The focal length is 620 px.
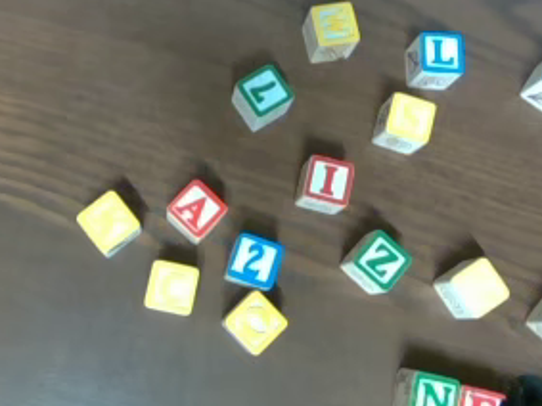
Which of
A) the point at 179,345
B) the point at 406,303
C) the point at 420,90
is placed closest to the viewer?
the point at 179,345

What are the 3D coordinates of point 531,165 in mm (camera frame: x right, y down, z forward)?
(188, -28, 478)

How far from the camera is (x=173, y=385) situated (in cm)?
40.6

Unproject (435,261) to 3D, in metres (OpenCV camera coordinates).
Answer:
(0.113, 0.041, 0.452)

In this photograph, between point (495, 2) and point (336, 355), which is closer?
point (336, 355)

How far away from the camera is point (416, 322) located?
0.441 m

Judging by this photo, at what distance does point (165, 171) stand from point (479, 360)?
0.250m

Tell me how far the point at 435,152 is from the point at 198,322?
21.1 cm

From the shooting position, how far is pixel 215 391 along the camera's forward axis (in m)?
0.410

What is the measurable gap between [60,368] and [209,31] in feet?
0.856

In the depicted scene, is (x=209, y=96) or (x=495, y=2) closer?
(x=209, y=96)

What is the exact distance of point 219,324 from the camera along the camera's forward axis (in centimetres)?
41.9

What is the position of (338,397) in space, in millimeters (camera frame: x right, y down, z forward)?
(43, 129, 423)

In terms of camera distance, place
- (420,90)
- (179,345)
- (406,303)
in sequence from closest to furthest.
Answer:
(179,345)
(406,303)
(420,90)

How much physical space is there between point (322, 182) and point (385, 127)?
0.061 meters

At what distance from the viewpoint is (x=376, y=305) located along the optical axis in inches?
17.29

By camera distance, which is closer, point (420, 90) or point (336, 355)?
point (336, 355)

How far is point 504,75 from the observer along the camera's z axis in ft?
1.606

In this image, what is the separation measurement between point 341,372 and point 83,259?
0.621ft

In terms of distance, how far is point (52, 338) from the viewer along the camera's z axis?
39.8 cm

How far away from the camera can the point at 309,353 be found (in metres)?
0.425

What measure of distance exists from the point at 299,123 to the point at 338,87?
0.041 metres

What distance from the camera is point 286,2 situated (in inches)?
18.61
